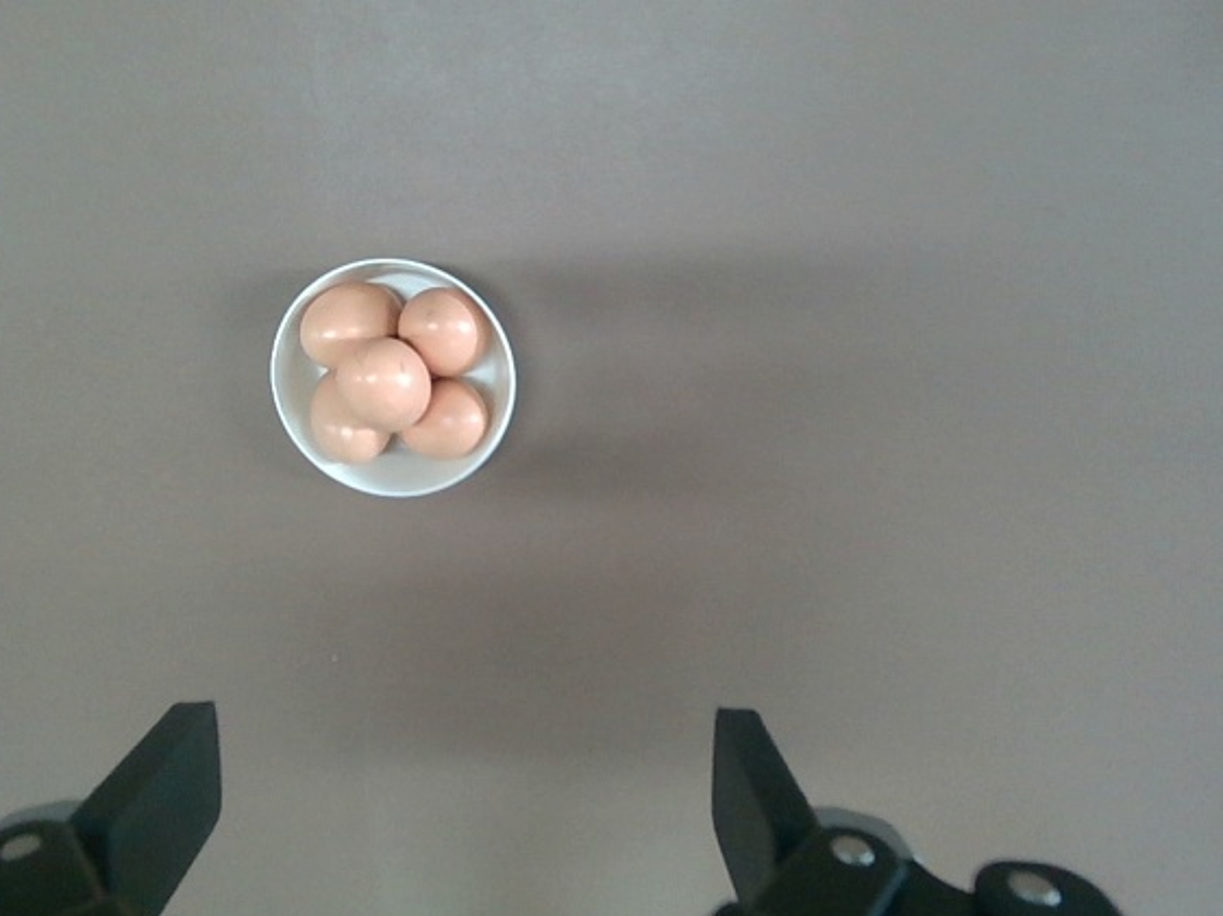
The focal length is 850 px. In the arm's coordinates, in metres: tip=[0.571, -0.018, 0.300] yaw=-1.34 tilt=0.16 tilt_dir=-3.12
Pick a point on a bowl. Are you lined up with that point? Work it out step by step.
Bowl: pixel (399, 473)
Going straight down, the gripper lands at: (524, 381)
Offset right in the image ≈ -0.064 m
Offset up in the image ≈ -0.041 m
Image right, in the arm's axes = (cos(yaw), sin(yaw)) = (cos(-1.34), sin(-1.34)) = (0.229, -0.973)
Image up, in the arm's axes = (-sin(yaw), cos(yaw)) = (0.973, 0.229)
Move = offset right × image right + offset up × image up = -0.064 × (0.229, -0.973) + (-0.041) × (0.973, 0.229) = (-0.055, 0.053) m
Goal = tip + move = (0.571, -0.018) + (-0.055, 0.053) = (0.516, 0.035) m
Length of the move = √((-0.055)² + 0.053²) = 0.076 m
Lined up (within 0.02 m)? 0.076 ≥ 0.02, so no
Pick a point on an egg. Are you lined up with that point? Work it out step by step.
Egg: pixel (349, 314)
Going straight down, the gripper lands at: (524, 381)
Offset right in the image ≈ -0.081 m
Offset up in the image ≈ 0.043 m
Image right, in the arm's axes = (cos(yaw), sin(yaw)) = (cos(-1.34), sin(-1.34)) = (0.229, -0.973)
Image up, in the arm's axes = (-sin(yaw), cos(yaw)) = (0.973, 0.229)
Move = offset right × image right + offset up × image up = -0.081 × (0.229, -0.973) + 0.043 × (0.973, 0.229) = (0.023, 0.089) m
Goal = tip + move = (0.571, -0.018) + (0.023, 0.089) = (0.594, 0.071) m
Length of the move = √(0.023² + 0.089²) = 0.092 m
Lined up (within 0.02 m)? 0.092 ≥ 0.02, so no
